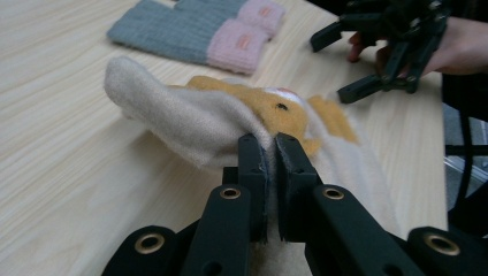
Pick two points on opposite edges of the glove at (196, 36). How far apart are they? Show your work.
True span ≈ 15.6 cm
Endpoints: (118, 20), (261, 50)
Span in pixels = √((261 - 118)² + (50 - 20)²) = 146 px
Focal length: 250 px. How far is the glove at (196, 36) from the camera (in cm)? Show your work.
Depth = focal length · true span / span in pixels = 250 · 15.6 / 146 = 26.7 cm
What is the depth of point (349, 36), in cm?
37.9
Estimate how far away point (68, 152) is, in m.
0.18
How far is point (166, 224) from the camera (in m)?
0.17
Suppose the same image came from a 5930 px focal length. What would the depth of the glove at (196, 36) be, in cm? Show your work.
Depth = focal length · true span / span in pixels = 5930 · 15.6 / 146 = 633.6 cm
